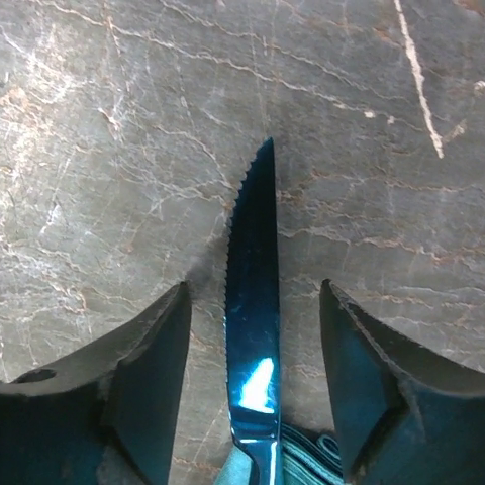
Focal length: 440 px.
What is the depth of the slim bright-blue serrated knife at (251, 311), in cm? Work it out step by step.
Real span: about 1.9 cm
Edge pixels: (224, 312), (279, 311)
Apparent span = sqrt((279 - 224)^2 + (312 - 311)^2) = 55 px
Depth = focal length * real span / apparent span = 440 * 1.9 / 55 = 15.2 cm
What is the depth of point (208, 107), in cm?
13.1
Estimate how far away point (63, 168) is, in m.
0.136
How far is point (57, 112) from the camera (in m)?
0.130
